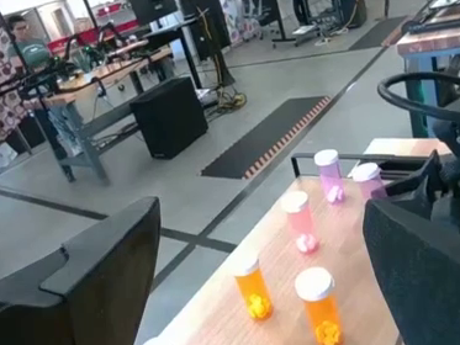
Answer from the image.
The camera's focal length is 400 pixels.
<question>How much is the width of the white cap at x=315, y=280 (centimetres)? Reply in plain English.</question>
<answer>The width of the white cap at x=315, y=280 is 2.8 cm.</answer>
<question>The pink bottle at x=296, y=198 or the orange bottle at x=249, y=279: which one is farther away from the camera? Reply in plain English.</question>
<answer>Of the pair the pink bottle at x=296, y=198 and the orange bottle at x=249, y=279, the one farther out is the pink bottle.</answer>
